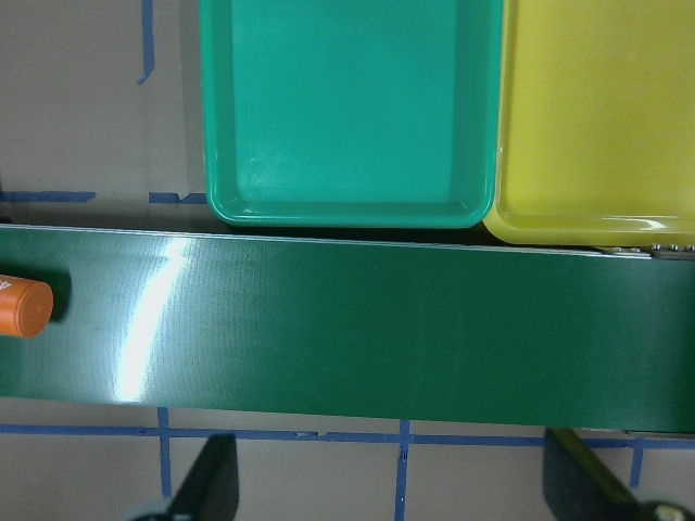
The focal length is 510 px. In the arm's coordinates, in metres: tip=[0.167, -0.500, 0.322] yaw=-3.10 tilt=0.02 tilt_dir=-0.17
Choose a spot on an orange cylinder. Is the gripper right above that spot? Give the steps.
Orange cylinder: at (25, 299)
Going straight down, the gripper lands at: (371, 297)
Gap right in the picture ≈ -0.269 m
Gap up in the picture ≈ 0.009 m
Picture right, in the arm's axes = (cos(yaw), sin(yaw)) = (cos(-3.10), sin(-3.10)) = (-0.999, -0.042)
Picture up, in the arm's axes = (-sin(yaw), cos(yaw)) = (0.042, -0.999)
Move = gap right * picture right + gap up * picture up = -0.269 * (-0.999, -0.042) + 0.009 * (0.042, -0.999) = (0.269, 0.002) m
Goal = tip + move = (0.167, -0.500) + (0.269, 0.002) = (0.436, -0.498) m
Distance to move = sqrt(0.269^2 + 0.002^2) = 0.269 m
Lined up (within 0.02 m)? 0.269 >= 0.02, so no
